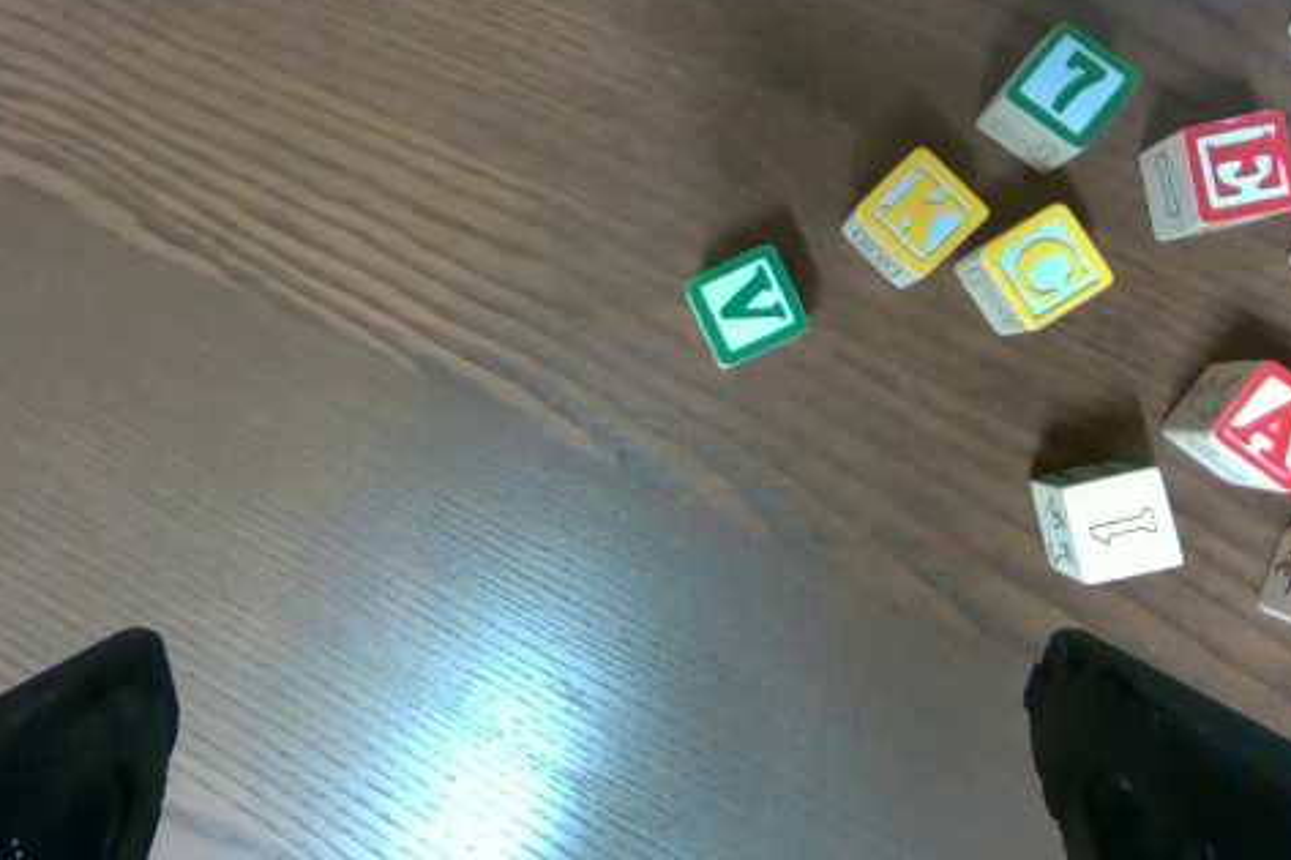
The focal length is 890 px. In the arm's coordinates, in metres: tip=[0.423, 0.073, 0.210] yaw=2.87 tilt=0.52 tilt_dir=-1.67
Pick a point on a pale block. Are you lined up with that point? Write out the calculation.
Pale block: at (1106, 514)
Spot straight below the gripper: (649, 500)
Gap right in the picture ≈ 0.139 m
Gap up in the picture ≈ 0.001 m
Picture right, in the arm's axes = (cos(yaw), sin(yaw)) = (cos(2.87), sin(2.87)) = (-0.963, 0.268)
Picture up, in the arm's axes = (-sin(yaw), cos(yaw)) = (-0.268, -0.963)
Move = gap right × picture right + gap up × picture up = 0.139 × (-0.963, 0.268) + 0.001 × (-0.268, -0.963) = (-0.134, 0.036) m
New position = tip + move = (0.423, 0.073) + (-0.134, 0.036) = (0.289, 0.109) m
Distance to move = √((-0.134)² + 0.036²) = 0.139 m
Lined up (within 0.02 m)? 0.139 ≥ 0.02, so no
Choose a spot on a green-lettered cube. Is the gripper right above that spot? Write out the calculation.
Green-lettered cube: at (746, 304)
Spot straight below the gripper: (649, 500)
Gap right in the picture ≈ 0.032 m
Gap up in the picture ≈ 0.065 m
Picture right, in the arm's axes = (cos(yaw), sin(yaw)) = (cos(2.87), sin(2.87)) = (-0.963, 0.268)
Picture up, in the arm's axes = (-sin(yaw), cos(yaw)) = (-0.268, -0.963)
Move = gap right × picture right + gap up × picture up = 0.032 × (-0.963, 0.268) + 0.065 × (-0.268, -0.963) = (-0.048, -0.054) m
New position = tip + move = (0.423, 0.073) + (-0.048, -0.054) = (0.375, 0.019) m
Distance to move = √((-0.048)² + (-0.054)²) = 0.072 m
Lined up (within 0.02 m)? 0.072 ≥ 0.02, so no
